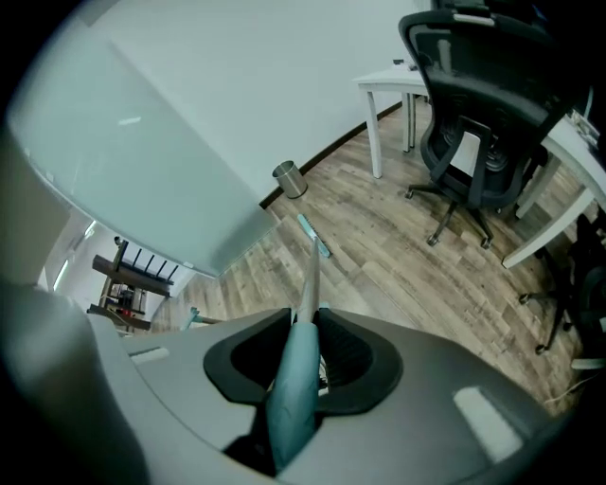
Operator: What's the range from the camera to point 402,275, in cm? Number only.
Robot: 70.9
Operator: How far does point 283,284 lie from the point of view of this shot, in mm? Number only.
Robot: 994
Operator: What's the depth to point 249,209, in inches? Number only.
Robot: 42.9
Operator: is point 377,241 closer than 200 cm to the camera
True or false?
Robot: True
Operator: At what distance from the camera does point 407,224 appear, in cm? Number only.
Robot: 82.0
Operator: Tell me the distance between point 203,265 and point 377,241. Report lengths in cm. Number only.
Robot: 148.3
